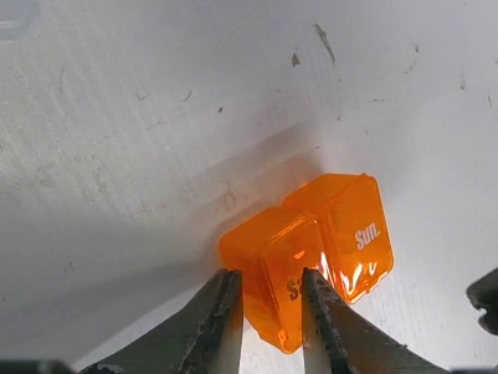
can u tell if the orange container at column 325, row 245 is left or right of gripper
right

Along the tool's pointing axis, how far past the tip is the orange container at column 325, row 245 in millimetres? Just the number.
10

